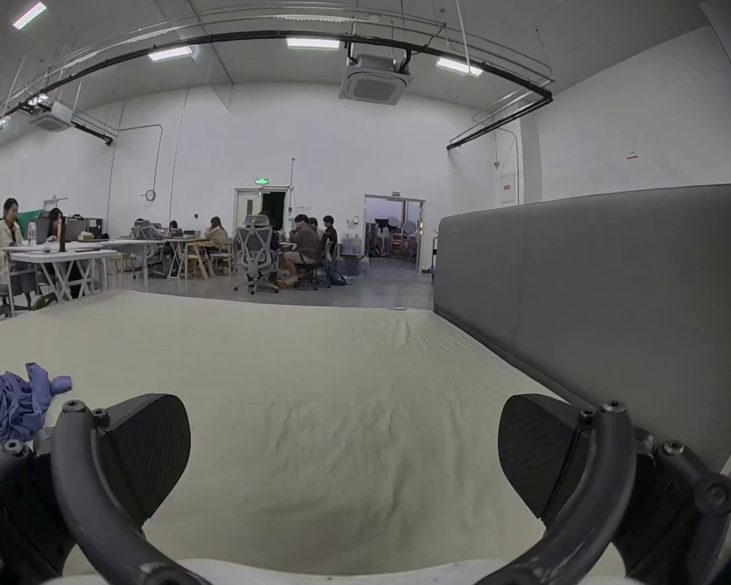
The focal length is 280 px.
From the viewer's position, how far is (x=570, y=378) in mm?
568

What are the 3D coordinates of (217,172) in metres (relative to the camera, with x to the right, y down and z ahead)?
(-3.938, -3.160, 6.151)

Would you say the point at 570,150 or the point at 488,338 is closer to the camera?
the point at 488,338

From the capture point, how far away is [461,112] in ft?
22.89

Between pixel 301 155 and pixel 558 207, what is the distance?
7.15 metres

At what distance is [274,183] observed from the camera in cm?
653.7

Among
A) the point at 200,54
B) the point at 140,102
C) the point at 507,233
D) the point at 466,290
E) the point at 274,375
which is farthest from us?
the point at 140,102

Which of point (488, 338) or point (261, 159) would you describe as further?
point (261, 159)

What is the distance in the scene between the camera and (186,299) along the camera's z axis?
1.32 meters

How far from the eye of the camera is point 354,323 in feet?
3.99

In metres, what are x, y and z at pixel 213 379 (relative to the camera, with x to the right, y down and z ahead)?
(-0.380, 0.231, 0.612)

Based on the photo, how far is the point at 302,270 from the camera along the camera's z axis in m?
4.71

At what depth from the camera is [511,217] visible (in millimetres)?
827

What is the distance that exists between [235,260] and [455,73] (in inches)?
278.63

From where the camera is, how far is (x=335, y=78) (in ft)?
19.26

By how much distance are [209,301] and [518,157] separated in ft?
26.84

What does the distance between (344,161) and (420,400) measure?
7222 mm

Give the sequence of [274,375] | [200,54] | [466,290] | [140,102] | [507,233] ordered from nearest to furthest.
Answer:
[274,375], [507,233], [466,290], [200,54], [140,102]

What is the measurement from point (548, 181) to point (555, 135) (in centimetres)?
129.5

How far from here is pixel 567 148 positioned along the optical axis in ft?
16.89

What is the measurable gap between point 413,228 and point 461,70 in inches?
176.63

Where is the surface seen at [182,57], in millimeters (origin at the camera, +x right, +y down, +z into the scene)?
(-4399, -5625, 3922)

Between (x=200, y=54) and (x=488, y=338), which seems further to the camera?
(x=200, y=54)
